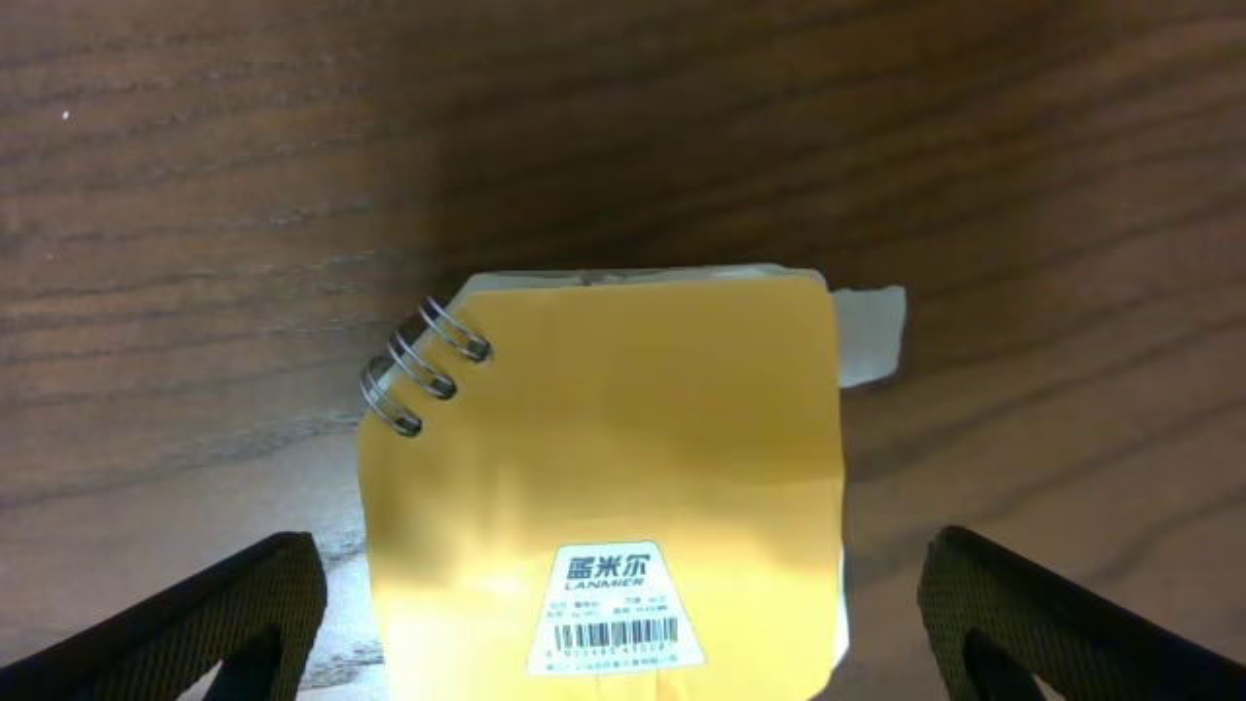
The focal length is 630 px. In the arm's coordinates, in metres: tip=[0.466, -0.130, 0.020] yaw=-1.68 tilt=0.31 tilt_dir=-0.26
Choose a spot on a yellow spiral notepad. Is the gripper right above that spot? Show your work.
Yellow spiral notepad: pixel (604, 458)
Spot straight below the gripper: (614, 566)
Gap right in the image ~ -0.002 m
Gap up in the image ~ 0.018 m
Image right, in the arm's axes = (cos(yaw), sin(yaw)) = (cos(-1.68), sin(-1.68)) = (-0.109, -0.994)
Image up, in the arm's axes = (-sin(yaw), cos(yaw)) = (0.994, -0.109)
Move = gap right * image right + gap up * image up = -0.002 * (-0.109, -0.994) + 0.018 * (0.994, -0.109) = (0.018, 0.000) m
Target = tip + move = (0.466, -0.130) + (0.018, 0.000) = (0.484, -0.130) m
Distance to move = sqrt(0.018**2 + 0.000**2) = 0.018 m
Lined up (within 0.02 m)? 0.018 < 0.02, so yes
